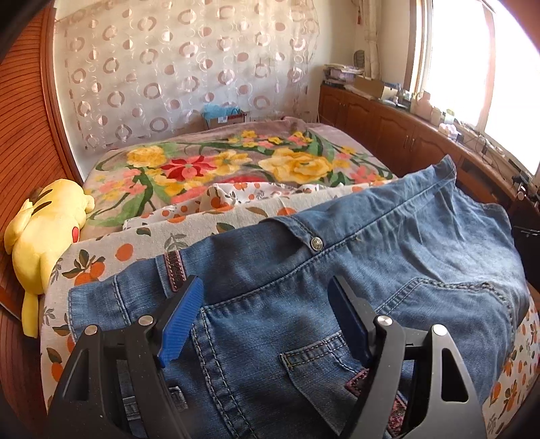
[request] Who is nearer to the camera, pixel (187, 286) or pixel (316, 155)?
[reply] Pixel (187, 286).
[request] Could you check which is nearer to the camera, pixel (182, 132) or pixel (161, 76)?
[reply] Pixel (161, 76).
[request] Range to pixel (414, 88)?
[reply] Around 1129 millimeters.
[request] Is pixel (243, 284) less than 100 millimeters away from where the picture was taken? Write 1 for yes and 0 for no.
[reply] 0
